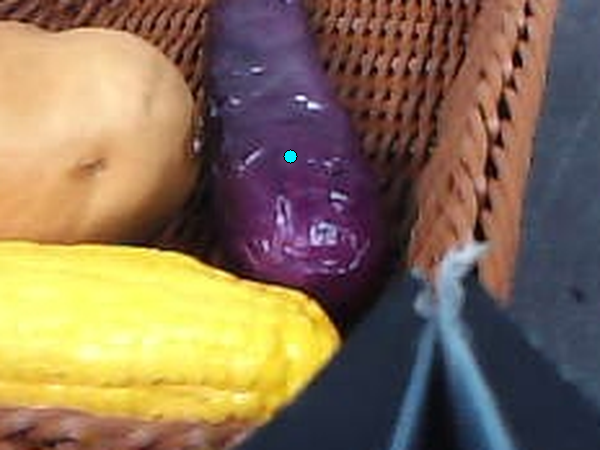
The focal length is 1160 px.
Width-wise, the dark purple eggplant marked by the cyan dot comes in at 4cm.
